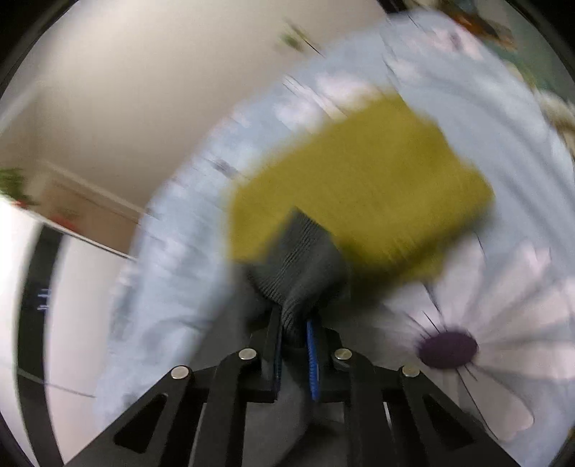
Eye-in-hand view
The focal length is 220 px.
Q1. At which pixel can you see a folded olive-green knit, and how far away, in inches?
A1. (359, 187), 6.7in

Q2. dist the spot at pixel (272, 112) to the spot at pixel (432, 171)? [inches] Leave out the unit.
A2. 14.8

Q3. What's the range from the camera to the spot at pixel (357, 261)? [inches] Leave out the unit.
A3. 6.0

